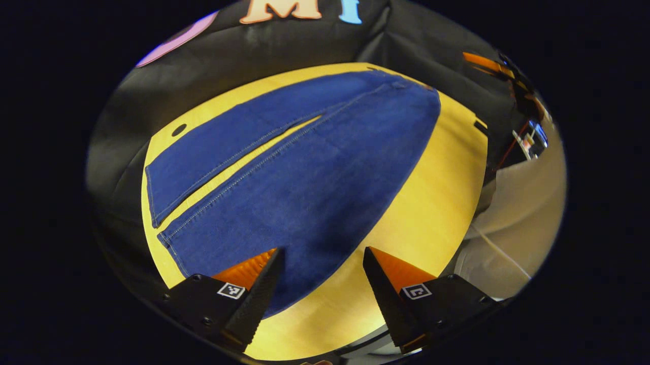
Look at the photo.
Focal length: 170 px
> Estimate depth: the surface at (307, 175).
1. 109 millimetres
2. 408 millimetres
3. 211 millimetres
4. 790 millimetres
3
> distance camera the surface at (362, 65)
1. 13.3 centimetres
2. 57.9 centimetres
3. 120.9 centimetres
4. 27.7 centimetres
2
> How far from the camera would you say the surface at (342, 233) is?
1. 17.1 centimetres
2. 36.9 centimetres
1
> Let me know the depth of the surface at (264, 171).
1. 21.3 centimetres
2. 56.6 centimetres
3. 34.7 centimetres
1
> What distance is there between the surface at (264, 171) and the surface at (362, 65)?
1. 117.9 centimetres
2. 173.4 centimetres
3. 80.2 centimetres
3
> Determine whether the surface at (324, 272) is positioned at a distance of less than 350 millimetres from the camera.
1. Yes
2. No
1
